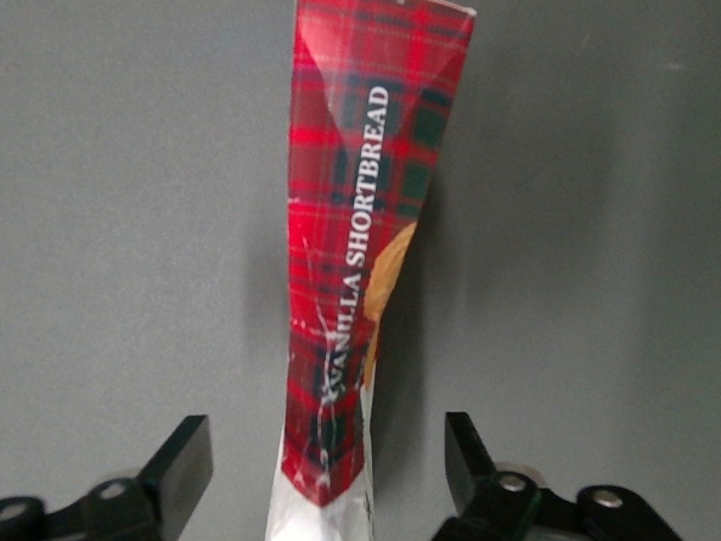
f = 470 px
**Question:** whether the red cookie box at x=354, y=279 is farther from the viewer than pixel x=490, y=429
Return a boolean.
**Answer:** False

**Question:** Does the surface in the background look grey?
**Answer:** Yes, the background surface is grey.

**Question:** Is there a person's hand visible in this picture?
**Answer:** No, there is no hand in view.

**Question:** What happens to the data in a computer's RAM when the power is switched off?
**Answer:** The data in ordinary RAM is lost when the power goes off.

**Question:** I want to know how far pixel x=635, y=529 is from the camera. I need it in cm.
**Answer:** About 9 cm.

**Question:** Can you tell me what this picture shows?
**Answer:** A creased red tartan package of vanilla shortbread lies on a plain grey surface, with two black gripper fingers at the lower edge of the view.

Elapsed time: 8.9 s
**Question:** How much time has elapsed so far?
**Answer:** The elapsed time is 8.9 s.

